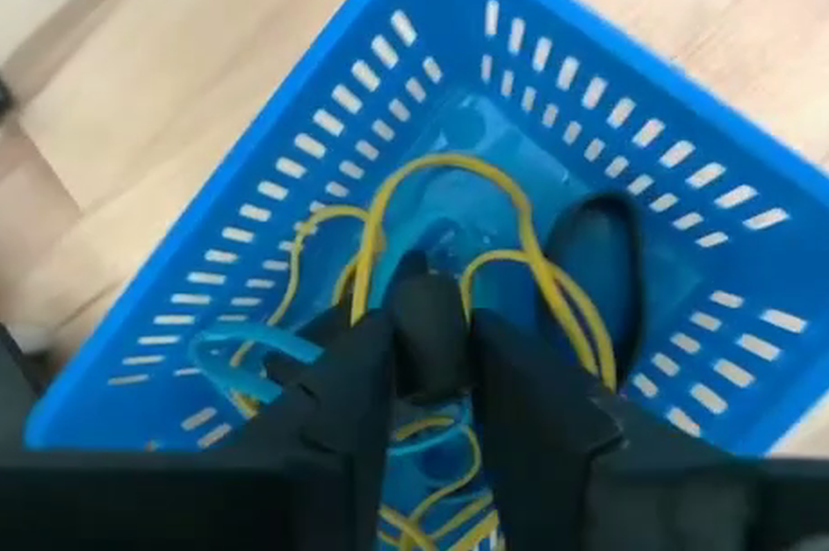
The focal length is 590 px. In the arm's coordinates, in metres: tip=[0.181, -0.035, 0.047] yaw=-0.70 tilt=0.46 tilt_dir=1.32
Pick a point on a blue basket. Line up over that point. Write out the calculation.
Blue basket: pixel (801, 213)
Where the gripper would land: (426, 336)
Error right in the image: about 0.066 m
Error up in the image: about 0.022 m
Image right, in the arm's axes = (cos(yaw), sin(yaw)) = (cos(-0.70), sin(-0.70)) = (0.765, -0.644)
Image up, in the arm's axes = (-sin(yaw), cos(yaw)) = (0.644, 0.765)
Move = error right * image right + error up * image up = 0.066 * (0.765, -0.644) + 0.022 * (0.644, 0.765) = (0.065, -0.026) m
New position = tip + move = (0.181, -0.035) + (0.065, -0.026) = (0.246, -0.061) m
Length of the move = sqrt(0.065^2 + (-0.026)^2) = 0.070 m
Lined up before the move (within 0.02 m)? 0.070 >= 0.02, so no
